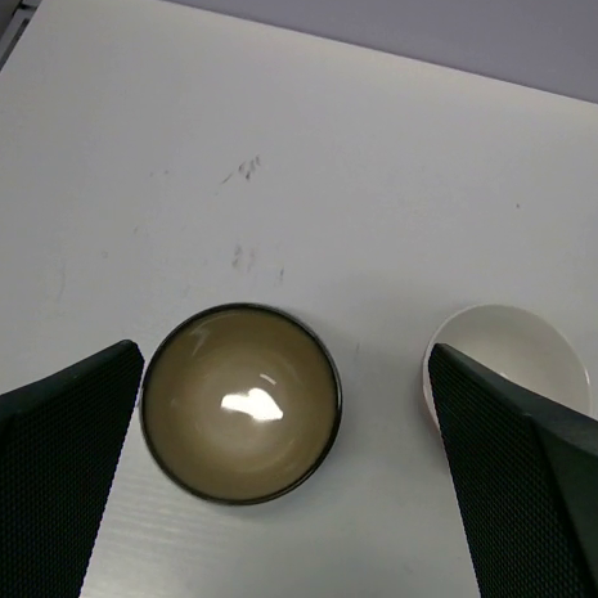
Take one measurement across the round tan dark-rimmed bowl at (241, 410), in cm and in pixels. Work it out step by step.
Real size ≈ 12.2 cm
Edge pixels: (229, 504), (253, 304)
Size in the image = √((253 - 229)² + (504 - 304)²) = 201 px
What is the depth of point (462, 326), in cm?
36.0
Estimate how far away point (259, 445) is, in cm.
34.7
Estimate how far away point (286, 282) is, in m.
0.41
